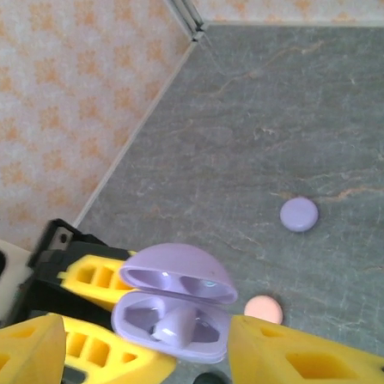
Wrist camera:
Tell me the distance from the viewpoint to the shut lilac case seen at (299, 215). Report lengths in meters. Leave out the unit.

0.462

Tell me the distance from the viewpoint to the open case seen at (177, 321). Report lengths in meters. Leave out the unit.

0.125

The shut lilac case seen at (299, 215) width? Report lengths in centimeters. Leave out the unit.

5.0

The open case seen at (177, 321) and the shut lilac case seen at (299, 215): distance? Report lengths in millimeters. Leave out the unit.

393

